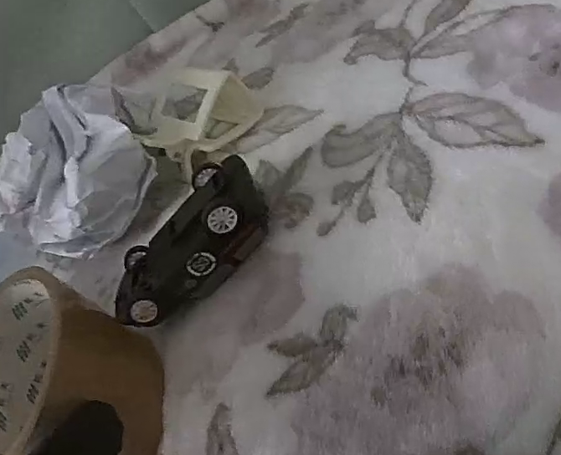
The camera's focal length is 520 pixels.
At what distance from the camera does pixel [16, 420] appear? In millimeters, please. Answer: 181 millimeters.
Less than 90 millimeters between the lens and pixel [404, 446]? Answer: No.
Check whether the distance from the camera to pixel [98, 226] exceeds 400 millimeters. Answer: No.
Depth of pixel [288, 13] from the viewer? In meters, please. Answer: 0.277 meters.
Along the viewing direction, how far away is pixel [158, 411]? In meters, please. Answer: 0.172 meters.
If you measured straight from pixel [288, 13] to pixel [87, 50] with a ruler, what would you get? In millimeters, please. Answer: 154 millimeters.
